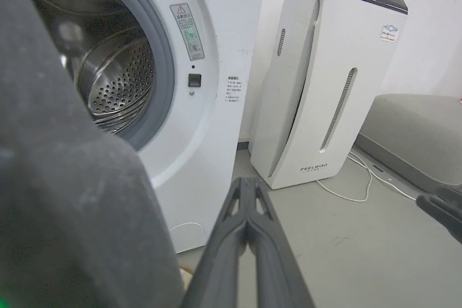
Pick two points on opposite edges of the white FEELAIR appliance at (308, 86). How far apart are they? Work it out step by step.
True size ≈ 39.6 cm
Edges: (266, 75), (371, 103)
Size in pixels = √((371 - 266)² + (103 - 75)²) = 109 px
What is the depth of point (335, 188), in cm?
109.5
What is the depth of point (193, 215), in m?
0.586
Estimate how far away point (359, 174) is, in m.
1.233
